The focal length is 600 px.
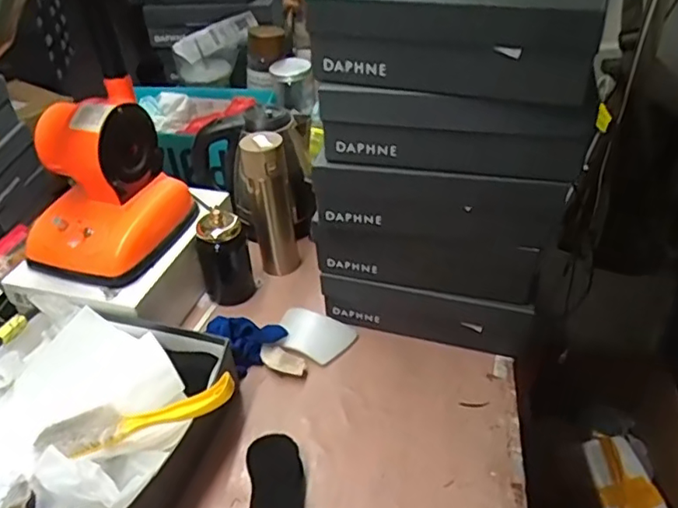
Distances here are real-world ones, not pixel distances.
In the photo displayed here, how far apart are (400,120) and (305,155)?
15.02 inches

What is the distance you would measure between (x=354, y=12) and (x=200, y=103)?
71.1cm

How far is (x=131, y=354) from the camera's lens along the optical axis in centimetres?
77.2

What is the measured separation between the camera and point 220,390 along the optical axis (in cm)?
66.2

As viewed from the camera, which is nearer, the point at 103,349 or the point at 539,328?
the point at 103,349

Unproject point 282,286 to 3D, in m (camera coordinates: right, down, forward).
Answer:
(-0.093, 0.054, 0.989)

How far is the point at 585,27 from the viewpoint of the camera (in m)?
0.583

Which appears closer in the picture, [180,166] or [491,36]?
[491,36]

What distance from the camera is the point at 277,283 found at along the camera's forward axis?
98.8 cm

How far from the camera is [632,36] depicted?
34.01 inches

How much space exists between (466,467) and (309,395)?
8.64 inches

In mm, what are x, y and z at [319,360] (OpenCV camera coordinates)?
(-27, 149, 837)

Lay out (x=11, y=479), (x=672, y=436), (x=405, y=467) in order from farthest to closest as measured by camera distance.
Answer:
(x=672, y=436), (x=405, y=467), (x=11, y=479)

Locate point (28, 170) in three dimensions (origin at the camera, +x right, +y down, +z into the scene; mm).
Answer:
(-554, -148, 1065)

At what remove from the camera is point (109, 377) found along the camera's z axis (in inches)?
30.06

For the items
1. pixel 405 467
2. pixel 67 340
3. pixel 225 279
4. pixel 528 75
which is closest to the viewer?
pixel 528 75

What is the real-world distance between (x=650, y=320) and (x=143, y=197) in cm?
93.8

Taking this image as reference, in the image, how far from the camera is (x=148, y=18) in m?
1.288

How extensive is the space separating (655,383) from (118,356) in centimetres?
98.8

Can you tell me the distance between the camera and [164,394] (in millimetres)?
748

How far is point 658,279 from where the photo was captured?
1.087m

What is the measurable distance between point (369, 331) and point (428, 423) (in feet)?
0.568

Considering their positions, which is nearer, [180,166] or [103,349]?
[103,349]
